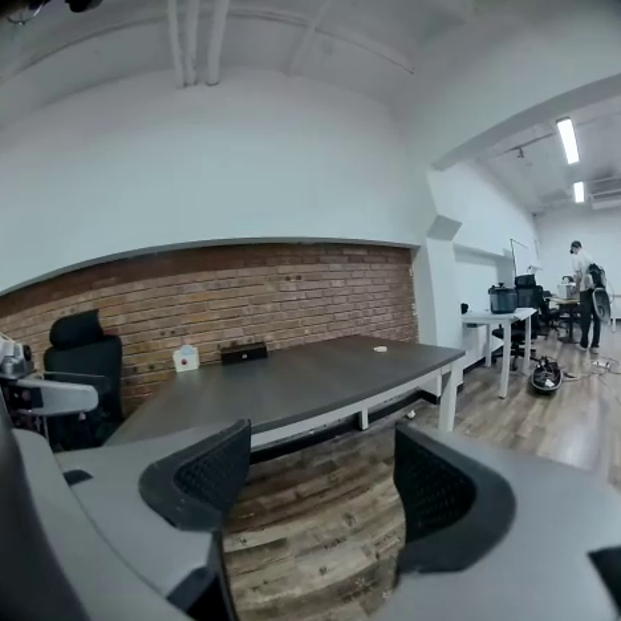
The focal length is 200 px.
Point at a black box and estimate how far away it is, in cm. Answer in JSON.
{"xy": [240, 352], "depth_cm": 101.9}
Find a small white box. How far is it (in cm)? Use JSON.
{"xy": [187, 354], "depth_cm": 95.4}
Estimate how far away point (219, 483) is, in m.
0.061
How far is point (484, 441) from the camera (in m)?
0.996
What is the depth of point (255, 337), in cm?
119.7
